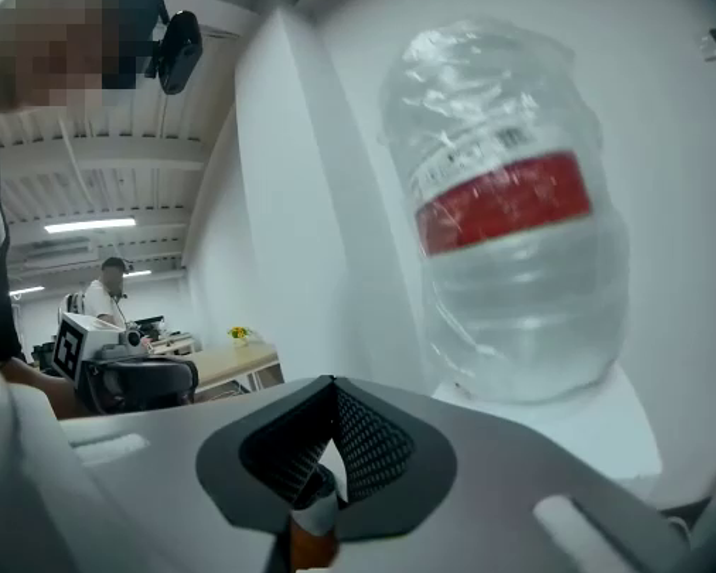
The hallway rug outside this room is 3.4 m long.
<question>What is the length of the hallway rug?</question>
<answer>3.4 m</answer>
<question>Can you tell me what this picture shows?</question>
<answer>A gripper's-eye view of a bright white room, with a large plastic-wrapped water bottle on the right and a person near tables in the background.</answer>
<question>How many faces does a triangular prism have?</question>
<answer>Five faces</answer>
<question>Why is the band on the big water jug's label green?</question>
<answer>The band on the label is red, not green.</answer>
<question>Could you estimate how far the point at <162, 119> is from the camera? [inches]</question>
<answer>46.0</answer>
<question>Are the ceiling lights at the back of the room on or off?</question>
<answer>They are on.</answer>
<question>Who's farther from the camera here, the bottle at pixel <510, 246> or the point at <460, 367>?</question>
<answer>point at <460, 367></answer>
